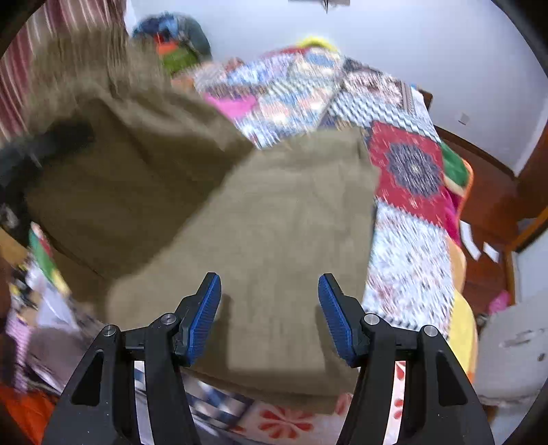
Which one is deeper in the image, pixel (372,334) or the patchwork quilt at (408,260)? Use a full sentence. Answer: Measured from the camera, the farther of the patchwork quilt at (408,260) and pixel (372,334) is the patchwork quilt at (408,260).
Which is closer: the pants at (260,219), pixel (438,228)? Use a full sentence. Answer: From the camera's viewpoint, the closer of the pants at (260,219) and pixel (438,228) is the pants at (260,219).
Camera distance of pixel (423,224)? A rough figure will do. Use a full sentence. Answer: The depth at pixel (423,224) is 23 centimetres.
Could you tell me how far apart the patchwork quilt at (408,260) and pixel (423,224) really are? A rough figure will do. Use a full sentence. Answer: The straight-line distance between the patchwork quilt at (408,260) and pixel (423,224) is 7 centimetres.
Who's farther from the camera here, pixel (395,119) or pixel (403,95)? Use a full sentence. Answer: In this photo, of pixel (395,119) and pixel (403,95), the more distant one is pixel (403,95).
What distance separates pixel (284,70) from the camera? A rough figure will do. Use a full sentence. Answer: The distance from the camera to pixel (284,70) is 55 centimetres.
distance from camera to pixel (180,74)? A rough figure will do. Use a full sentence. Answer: Pixel (180,74) is at a depth of 92 centimetres.
